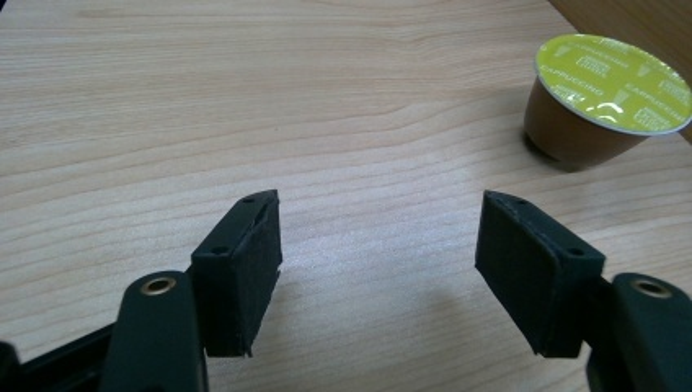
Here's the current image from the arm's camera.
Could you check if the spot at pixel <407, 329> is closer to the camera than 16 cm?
Yes.

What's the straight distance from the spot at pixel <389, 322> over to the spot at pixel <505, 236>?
5.0 cm.

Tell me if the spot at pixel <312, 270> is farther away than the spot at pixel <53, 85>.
No.

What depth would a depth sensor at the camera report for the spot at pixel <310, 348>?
10.6 cm.

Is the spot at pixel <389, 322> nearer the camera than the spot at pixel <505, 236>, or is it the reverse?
The spot at pixel <505, 236>.

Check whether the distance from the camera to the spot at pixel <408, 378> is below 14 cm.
Yes.

